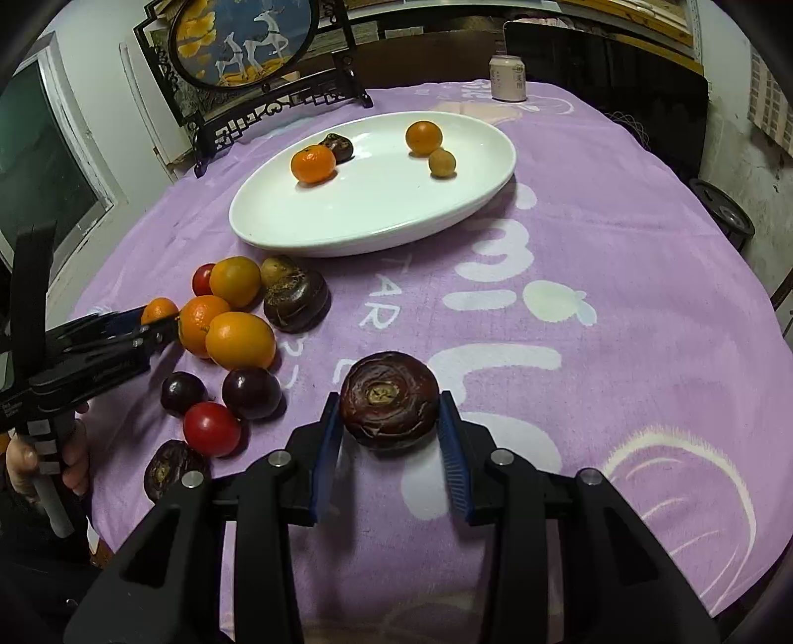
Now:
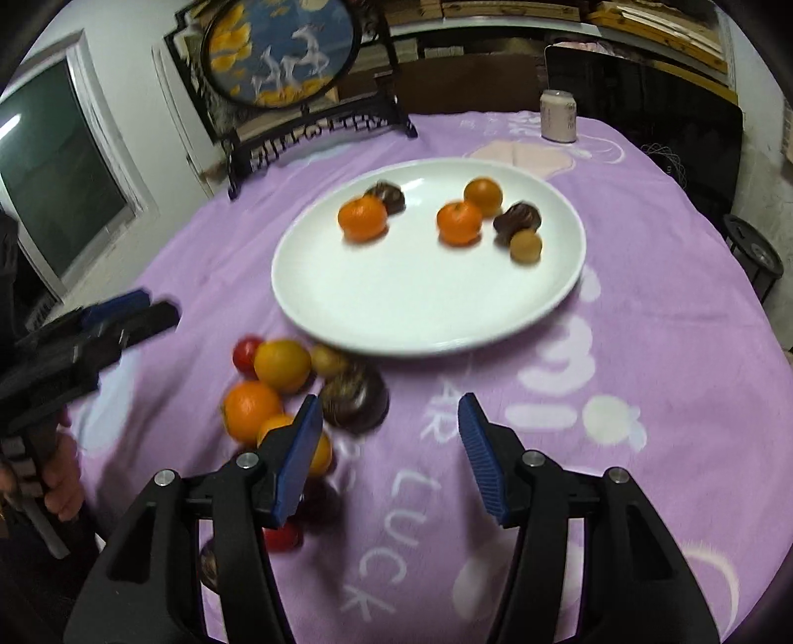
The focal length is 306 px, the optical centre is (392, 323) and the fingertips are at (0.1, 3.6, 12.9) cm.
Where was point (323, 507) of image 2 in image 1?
[266, 402]
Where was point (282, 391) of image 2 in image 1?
[234, 303]
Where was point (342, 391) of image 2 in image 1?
[284, 287]
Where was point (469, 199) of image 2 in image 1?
[410, 139]
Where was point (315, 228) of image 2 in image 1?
[271, 176]
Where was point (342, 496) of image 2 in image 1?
[286, 392]
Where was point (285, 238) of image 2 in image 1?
[243, 186]
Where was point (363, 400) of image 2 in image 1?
[303, 292]
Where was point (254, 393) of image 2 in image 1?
[207, 300]
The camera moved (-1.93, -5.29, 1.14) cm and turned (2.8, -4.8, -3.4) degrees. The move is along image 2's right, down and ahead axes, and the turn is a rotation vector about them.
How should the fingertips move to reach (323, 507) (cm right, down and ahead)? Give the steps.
Match in image 1: (266, 402)
Lens distortion: too large to triangulate
Depth ~ 14.0 cm
Right of the camera ~ -3.7 cm
Down from the camera ~ 9.9 cm
From the fingertips = (right, down, depth) - fingertips = (-3.7, 9.9, 14.0) - (0.1, 3.6, 12.9) = (-3.8, 6.3, 1.1) cm
Would closing now pinch that exact spot? no
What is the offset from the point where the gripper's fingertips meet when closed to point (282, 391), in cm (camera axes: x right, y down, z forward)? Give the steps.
Match in image 1: (234, 303)
Lens distortion: too large to triangulate
Depth ~ 18.2 cm
Right of the camera ~ -7.0 cm
Down from the camera ~ 4.3 cm
From the fingertips = (right, down, depth) - fingertips = (-7.0, 4.3, 18.2) - (0.1, 3.6, 12.9) = (-7.1, 0.7, 5.3) cm
Would closing now pinch that exact spot? no
